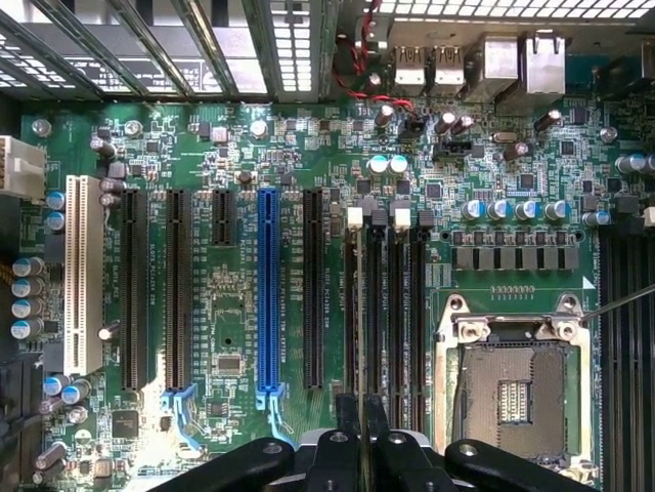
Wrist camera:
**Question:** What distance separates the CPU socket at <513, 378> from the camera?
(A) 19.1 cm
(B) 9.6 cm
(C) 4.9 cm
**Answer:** A

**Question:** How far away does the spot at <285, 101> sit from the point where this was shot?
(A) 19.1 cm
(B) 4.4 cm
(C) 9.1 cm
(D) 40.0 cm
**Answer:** A

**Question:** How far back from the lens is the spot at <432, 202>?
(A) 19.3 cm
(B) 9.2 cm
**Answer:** A

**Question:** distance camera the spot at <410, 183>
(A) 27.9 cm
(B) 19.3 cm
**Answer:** B

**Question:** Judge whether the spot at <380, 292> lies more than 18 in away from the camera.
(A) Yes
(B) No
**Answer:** B

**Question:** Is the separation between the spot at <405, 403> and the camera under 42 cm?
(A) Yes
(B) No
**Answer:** A

